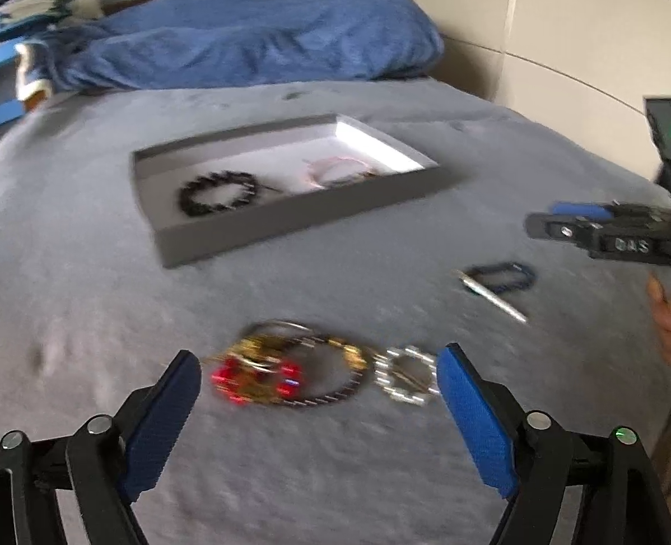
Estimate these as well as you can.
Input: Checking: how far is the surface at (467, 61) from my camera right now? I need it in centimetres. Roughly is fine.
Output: Relative to the camera, the surface at (467, 61) sits at a depth of 147 centimetres.
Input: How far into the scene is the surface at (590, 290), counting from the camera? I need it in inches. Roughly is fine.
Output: The distance between the lens and the surface at (590, 290) is 10 inches.
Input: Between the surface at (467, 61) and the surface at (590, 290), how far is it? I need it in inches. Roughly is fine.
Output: A straight line from the surface at (590, 290) to the surface at (467, 61) would be 68 inches long.
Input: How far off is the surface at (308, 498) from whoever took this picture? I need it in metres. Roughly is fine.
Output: In this image, the depth of the surface at (308, 498) is roughly 0.13 metres.
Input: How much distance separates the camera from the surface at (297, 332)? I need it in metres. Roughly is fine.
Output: Relative to the camera, the surface at (297, 332) sits at a depth of 0.21 metres.
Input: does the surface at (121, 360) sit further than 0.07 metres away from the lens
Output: yes
